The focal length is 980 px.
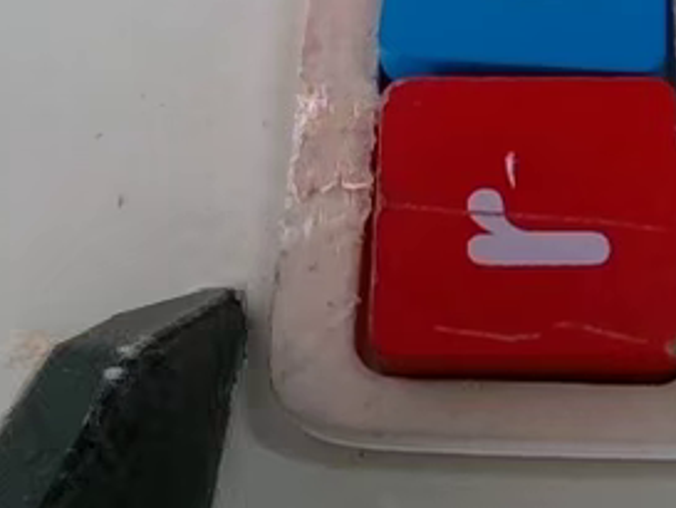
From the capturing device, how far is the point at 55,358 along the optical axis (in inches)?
3.11

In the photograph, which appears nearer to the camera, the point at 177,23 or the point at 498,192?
the point at 498,192

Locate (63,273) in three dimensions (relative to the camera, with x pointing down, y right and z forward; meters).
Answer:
(0.002, -0.029, 0.110)

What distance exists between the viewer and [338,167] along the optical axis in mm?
103

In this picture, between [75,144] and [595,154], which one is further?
[75,144]

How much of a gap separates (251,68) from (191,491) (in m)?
0.052

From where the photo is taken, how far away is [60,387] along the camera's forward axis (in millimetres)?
75

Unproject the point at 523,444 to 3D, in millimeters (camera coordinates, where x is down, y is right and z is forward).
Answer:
(18, 17, 90)

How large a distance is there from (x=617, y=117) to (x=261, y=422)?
0.047 meters

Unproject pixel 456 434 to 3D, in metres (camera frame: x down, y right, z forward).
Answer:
(0.017, 0.011, 0.091)

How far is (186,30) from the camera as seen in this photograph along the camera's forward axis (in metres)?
0.120

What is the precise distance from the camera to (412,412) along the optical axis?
0.300 feet

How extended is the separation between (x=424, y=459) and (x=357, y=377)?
0.47 inches

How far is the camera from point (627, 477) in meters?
0.094

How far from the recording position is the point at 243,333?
104 millimetres

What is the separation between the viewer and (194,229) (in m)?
0.110

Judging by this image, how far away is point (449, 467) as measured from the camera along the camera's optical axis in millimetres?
97

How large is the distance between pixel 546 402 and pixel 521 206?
19 millimetres

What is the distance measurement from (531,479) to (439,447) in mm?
11

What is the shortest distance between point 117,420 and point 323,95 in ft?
0.152

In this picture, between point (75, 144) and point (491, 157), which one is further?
point (75, 144)
